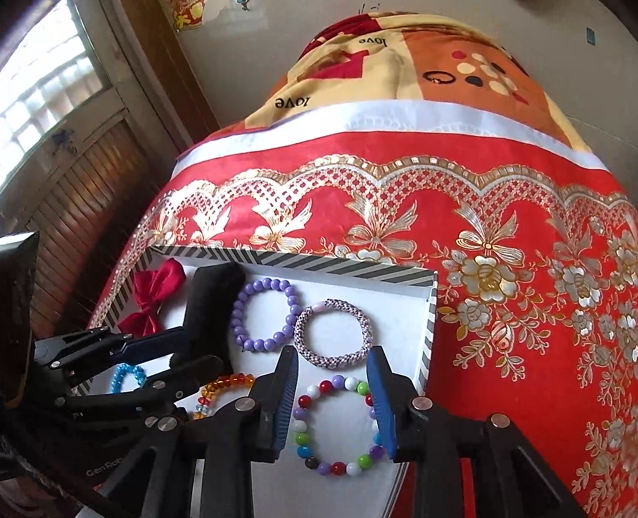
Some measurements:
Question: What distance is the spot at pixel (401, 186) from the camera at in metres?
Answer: 0.250 m

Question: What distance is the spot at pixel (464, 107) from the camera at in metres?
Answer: 0.241 m

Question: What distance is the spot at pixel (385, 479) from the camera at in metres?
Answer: 0.116 m

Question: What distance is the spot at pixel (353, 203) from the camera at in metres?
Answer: 0.262 m

